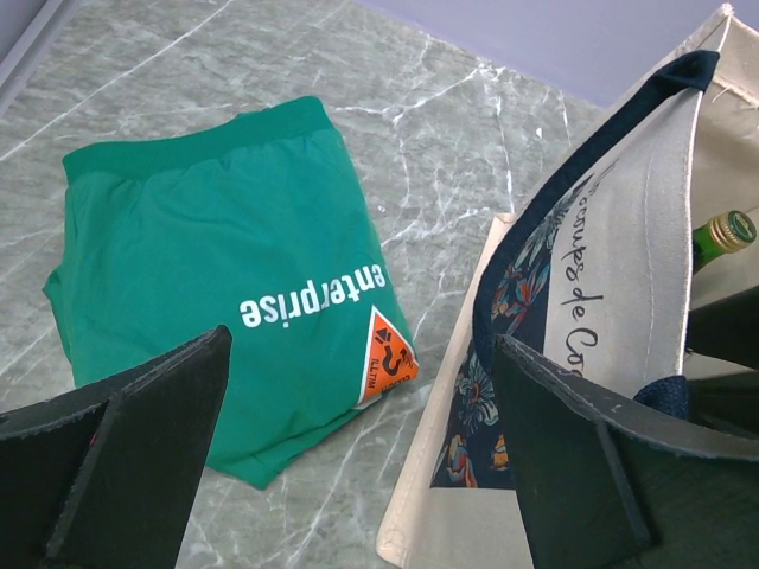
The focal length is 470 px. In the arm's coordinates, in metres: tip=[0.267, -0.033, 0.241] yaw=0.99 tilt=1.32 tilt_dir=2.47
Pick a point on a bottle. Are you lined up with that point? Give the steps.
Bottle: pixel (728, 231)
Going straight down, the gripper lands at: (277, 423)
Gap right in the picture ≈ 0.272 m
Gap up in the picture ≈ 0.122 m
Picture right, in the arm's axes = (cos(yaw), sin(yaw)) = (cos(0.99), sin(0.99)) = (0.549, 0.836)
Picture up, in the arm's axes = (-sin(yaw), cos(yaw)) = (-0.836, 0.549)
Move = gap right × picture right + gap up × picture up = 0.272 × (0.549, 0.836) + 0.122 × (-0.836, 0.549) = (0.047, 0.294) m
Goal = tip + move = (0.267, -0.033) + (0.047, 0.294) = (0.314, 0.261) m
Distance to move = √(0.047² + 0.294²) = 0.298 m
Lined up (within 0.02 m)? 0.298 ≥ 0.02, so no
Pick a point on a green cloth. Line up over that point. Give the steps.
Green cloth: pixel (235, 224)
Going straight down, the gripper lands at: (277, 423)
Gap right in the picture ≈ -0.047 m
Gap up in the picture ≈ 0.138 m
Picture right, in the arm's axes = (cos(yaw), sin(yaw)) = (cos(0.99), sin(0.99)) = (0.549, 0.836)
Picture up, in the arm's axes = (-sin(yaw), cos(yaw)) = (-0.836, 0.549)
Move = gap right × picture right + gap up × picture up = -0.047 × (0.549, 0.836) + 0.138 × (-0.836, 0.549) = (-0.141, 0.036) m
Goal = tip + move = (0.267, -0.033) + (-0.141, 0.036) = (0.126, 0.003) m
Distance to move = √((-0.141)² + 0.036²) = 0.146 m
Lined up to begin with (within 0.02 m)? 0.146 ≥ 0.02, so no
